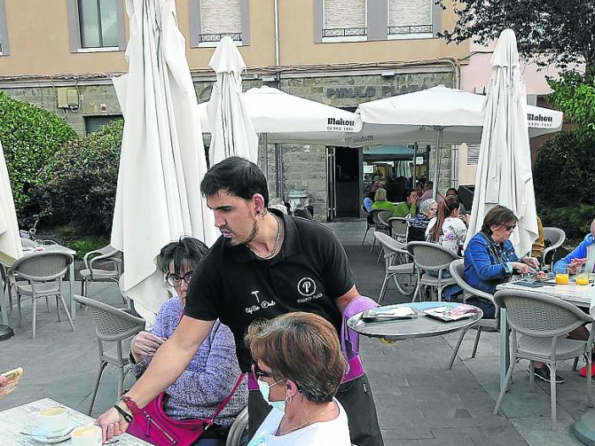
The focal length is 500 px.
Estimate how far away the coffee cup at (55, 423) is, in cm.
188.6
